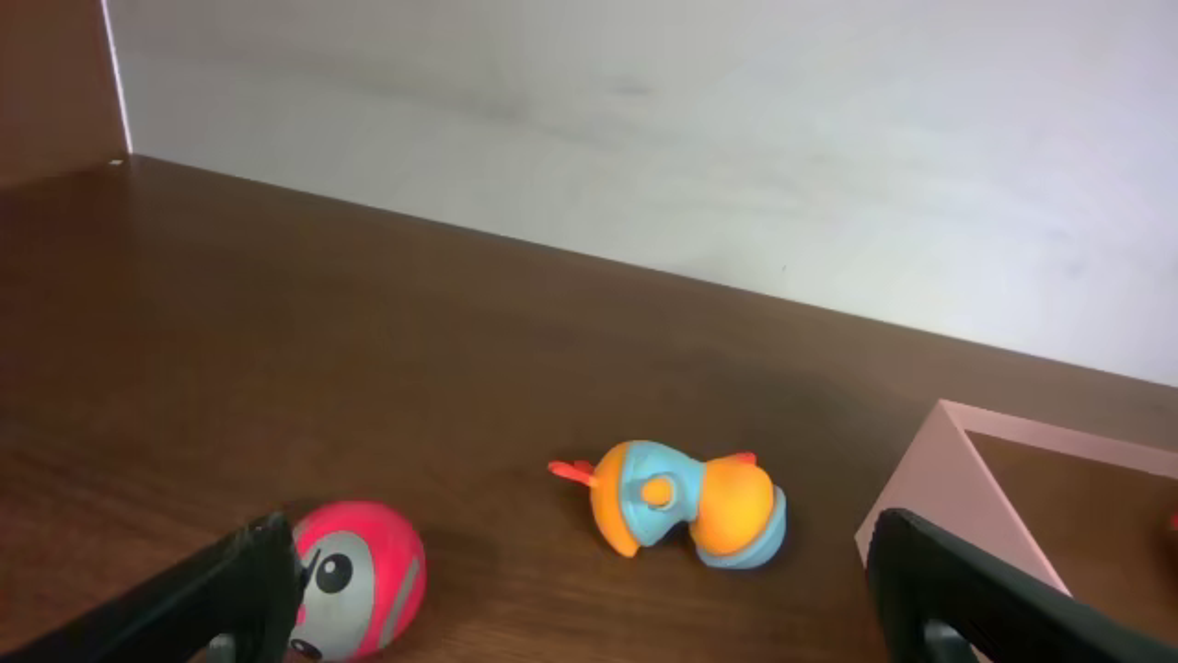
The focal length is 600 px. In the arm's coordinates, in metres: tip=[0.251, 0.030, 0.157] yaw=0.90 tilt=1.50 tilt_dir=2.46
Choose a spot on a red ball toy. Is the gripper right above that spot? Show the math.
Red ball toy: pixel (356, 575)
Going straight down, the gripper lands: below the picture
Offset right in the picture ≈ -0.061 m
Offset up in the picture ≈ 0.072 m
Picture right, in the arm's axes = (cos(yaw), sin(yaw)) = (cos(0.90), sin(0.90)) = (0.622, 0.783)
Picture up, in the arm's axes = (-sin(yaw), cos(yaw)) = (-0.783, 0.622)
Move = offset right × picture right + offset up × picture up = -0.061 × (0.622, 0.783) + 0.072 × (-0.783, 0.622) = (-0.094, -0.003) m
Goal = tip + move = (0.251, 0.030) + (-0.094, -0.003) = (0.157, 0.027) m
Length of the move = √((-0.094)² + (-0.003)²) = 0.094 m
Lined up (within 0.02 m)? 0.094 ≥ 0.02, so no
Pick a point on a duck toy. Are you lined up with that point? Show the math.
Duck toy: pixel (672, 503)
Going straight down, the gripper lands: below the picture
Offset right in the picture ≈ 0.064 m
Offset up in the picture ≈ 0.139 m
Picture right, in the arm's axes = (cos(yaw), sin(yaw)) = (cos(0.90), sin(0.90)) = (0.622, 0.783)
Picture up, in the arm's axes = (-sin(yaw), cos(yaw)) = (-0.783, 0.622)
Move = offset right × picture right + offset up × picture up = 0.064 × (0.622, 0.783) + 0.139 × (-0.783, 0.622) = (-0.069, 0.137) m
Goal = tip + move = (0.251, 0.030) + (-0.069, 0.137) = (0.182, 0.167) m
Length of the move = √((-0.069)² + 0.137²) = 0.153 m
Lined up (within 0.02 m)? 0.153 ≥ 0.02, so no
